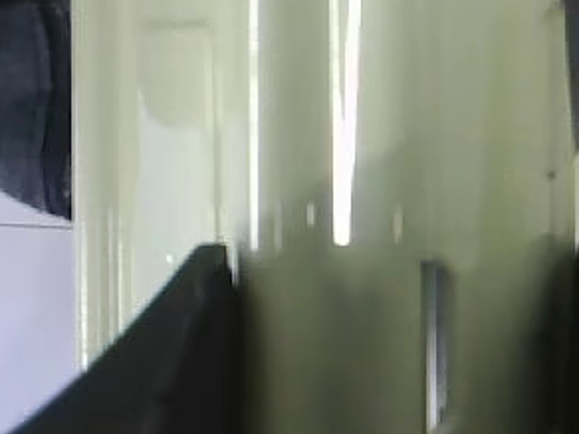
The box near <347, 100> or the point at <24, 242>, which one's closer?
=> box near <347, 100>
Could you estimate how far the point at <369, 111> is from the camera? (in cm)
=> 9.5
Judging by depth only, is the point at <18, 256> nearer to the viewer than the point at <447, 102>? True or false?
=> False
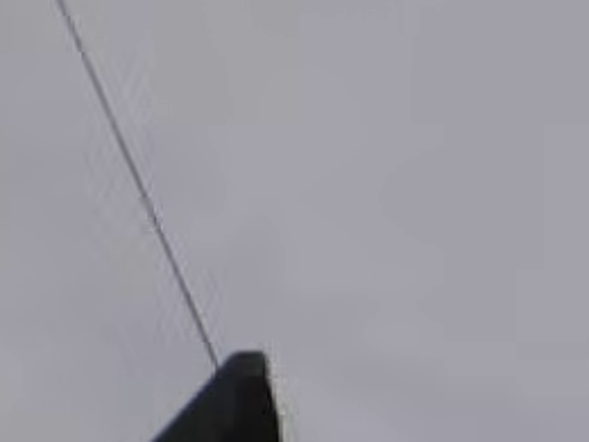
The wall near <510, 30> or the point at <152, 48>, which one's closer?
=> wall near <510, 30>
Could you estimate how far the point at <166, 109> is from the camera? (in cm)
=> 51.3
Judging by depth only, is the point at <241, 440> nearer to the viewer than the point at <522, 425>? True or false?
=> True
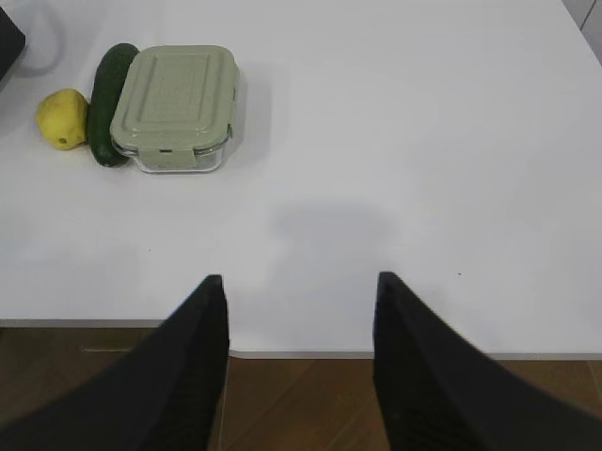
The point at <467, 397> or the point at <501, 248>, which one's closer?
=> point at <467, 397>
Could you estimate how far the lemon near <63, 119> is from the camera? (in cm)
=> 43.3
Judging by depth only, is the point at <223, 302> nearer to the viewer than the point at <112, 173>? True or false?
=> True
